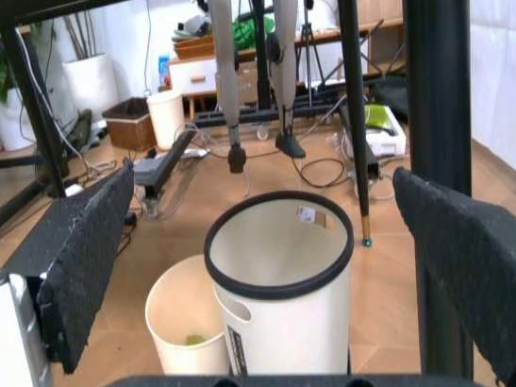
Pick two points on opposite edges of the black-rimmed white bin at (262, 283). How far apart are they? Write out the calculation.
True size ≈ 17.9 cm
Edges: (214, 283), (348, 283)
Size in the image = 348 − 214 = 134 px
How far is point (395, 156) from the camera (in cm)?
156.1
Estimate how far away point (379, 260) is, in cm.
101.4
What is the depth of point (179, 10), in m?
2.547
